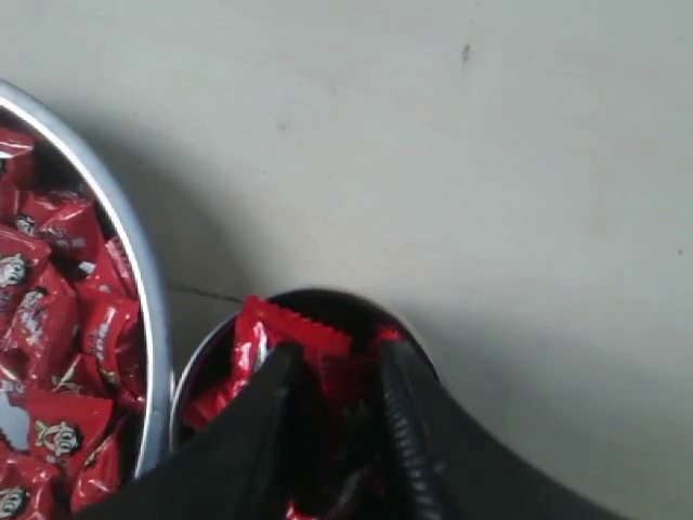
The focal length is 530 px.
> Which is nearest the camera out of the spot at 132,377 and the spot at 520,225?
The spot at 132,377.
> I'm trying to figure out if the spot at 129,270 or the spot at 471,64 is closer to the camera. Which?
The spot at 129,270.
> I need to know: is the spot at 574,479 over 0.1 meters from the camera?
Yes.
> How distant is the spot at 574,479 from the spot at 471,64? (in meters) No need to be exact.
0.17 meters.
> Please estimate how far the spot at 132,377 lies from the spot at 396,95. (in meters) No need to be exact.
0.15 meters.
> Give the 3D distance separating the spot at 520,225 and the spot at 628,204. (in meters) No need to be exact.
0.04 meters.
